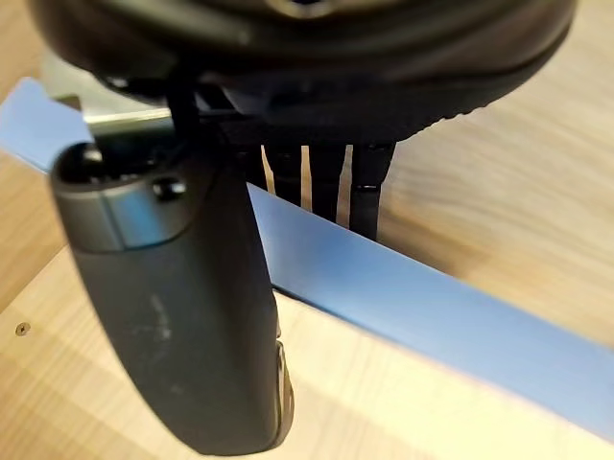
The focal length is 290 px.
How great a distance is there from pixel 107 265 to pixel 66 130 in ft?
0.516

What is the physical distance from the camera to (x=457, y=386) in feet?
0.558

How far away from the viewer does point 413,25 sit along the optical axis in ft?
0.159

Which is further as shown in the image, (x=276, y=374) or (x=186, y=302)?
(x=276, y=374)

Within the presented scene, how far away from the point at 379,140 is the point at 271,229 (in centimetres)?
5.8

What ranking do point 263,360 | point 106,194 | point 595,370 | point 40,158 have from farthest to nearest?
point 40,158 > point 595,370 > point 263,360 > point 106,194

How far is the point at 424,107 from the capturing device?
65 mm

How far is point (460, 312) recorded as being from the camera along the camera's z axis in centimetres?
11.7

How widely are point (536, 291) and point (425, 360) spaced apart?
115mm

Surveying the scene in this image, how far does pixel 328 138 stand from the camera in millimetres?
78

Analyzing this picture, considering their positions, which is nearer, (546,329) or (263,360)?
(263,360)

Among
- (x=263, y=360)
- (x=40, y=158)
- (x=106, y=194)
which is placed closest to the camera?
(x=106, y=194)

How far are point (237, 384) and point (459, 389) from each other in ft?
0.516

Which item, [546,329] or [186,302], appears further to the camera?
[546,329]

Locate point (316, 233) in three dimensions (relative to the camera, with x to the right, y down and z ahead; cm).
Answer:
(0.2, 0.0, 12.3)

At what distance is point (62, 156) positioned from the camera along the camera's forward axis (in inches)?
1.97

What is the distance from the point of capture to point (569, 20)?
0.199 ft

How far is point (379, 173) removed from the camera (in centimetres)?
13.7

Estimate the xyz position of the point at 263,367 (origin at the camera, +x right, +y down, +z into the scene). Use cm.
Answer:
(-1.2, 3.4, 7.2)

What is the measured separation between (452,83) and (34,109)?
0.729ft

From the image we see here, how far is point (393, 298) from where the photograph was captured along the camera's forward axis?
0.382ft

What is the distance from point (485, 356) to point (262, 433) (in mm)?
86

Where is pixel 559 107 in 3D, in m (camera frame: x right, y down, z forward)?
(0.131, -0.066, 0.152)
